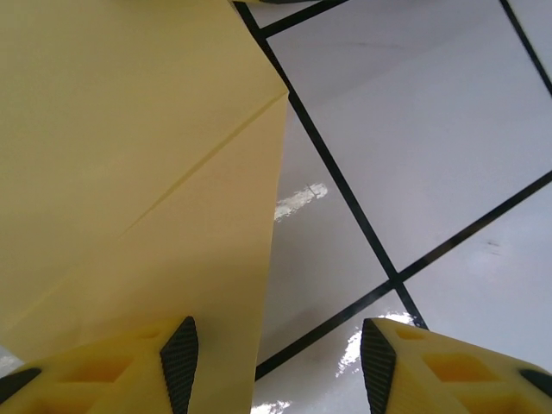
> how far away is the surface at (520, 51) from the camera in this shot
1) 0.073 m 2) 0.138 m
2
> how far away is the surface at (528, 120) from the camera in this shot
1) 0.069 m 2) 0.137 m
2
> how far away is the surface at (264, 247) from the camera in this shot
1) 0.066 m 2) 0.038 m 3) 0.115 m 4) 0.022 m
3
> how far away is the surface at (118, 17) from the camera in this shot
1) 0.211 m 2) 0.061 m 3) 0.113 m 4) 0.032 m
3
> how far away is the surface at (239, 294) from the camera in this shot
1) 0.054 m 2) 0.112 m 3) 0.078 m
2
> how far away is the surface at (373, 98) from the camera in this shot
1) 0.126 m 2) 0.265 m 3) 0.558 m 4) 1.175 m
1
